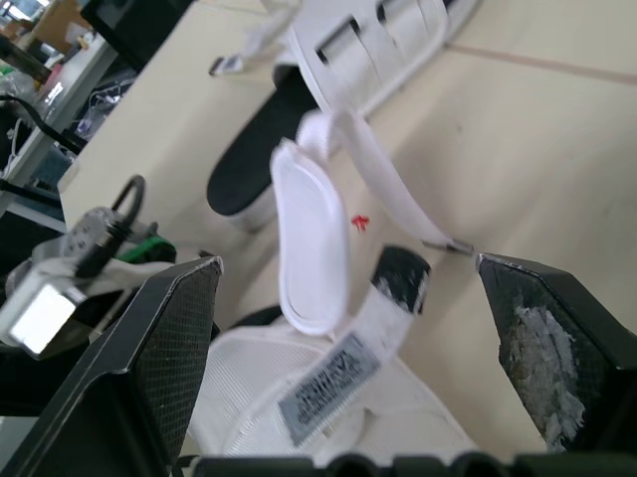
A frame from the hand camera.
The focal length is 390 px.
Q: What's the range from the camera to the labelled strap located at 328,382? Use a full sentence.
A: The photo places the labelled strap located at 328,382 at a depth of 15 cm.
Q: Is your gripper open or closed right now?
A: Your gripper is open, with a wide gap between its two black fingers.
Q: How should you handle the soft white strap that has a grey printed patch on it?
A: Pinch it gently and lift it slowly, since it is flexible and may be attached to the white item beneath it.
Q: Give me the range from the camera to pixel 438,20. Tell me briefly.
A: The distance from the camera to pixel 438,20 is 24 cm.
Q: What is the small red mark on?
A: The small red mark is on the cream-coloured tabletop.
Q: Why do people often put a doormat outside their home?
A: To wipe dirt off shoes
